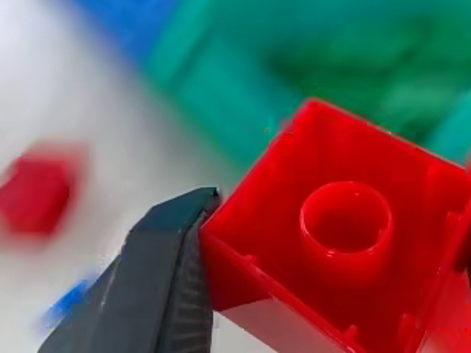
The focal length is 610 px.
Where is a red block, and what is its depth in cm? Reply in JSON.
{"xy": [326, 252], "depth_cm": 8.3}
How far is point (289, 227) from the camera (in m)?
0.093
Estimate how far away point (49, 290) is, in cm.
19.1
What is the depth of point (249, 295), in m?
0.086
